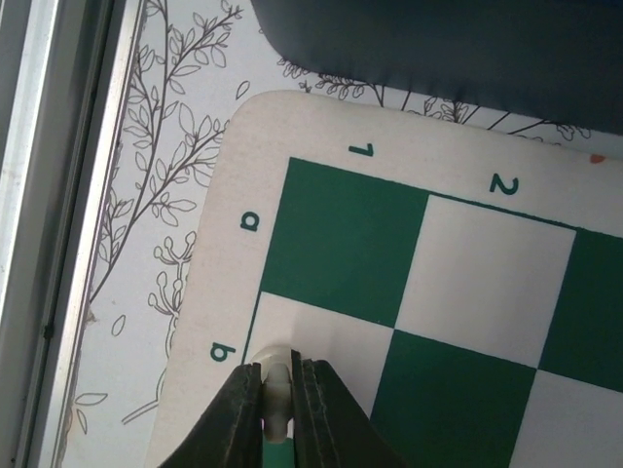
Relative to the camera, the point at x=273, y=262 sits at a depth of 0.11 m.
Relative to the camera, the point at x=462, y=138 sits at a depth of 0.11 m.
Relative to the camera, the point at x=606, y=289 sits at a depth of 0.11 m.
Relative to the camera, the point at x=27, y=367 sits at a depth of 0.12 m.
Relative to the camera, the point at x=276, y=228 sits at a depth of 0.11 m.
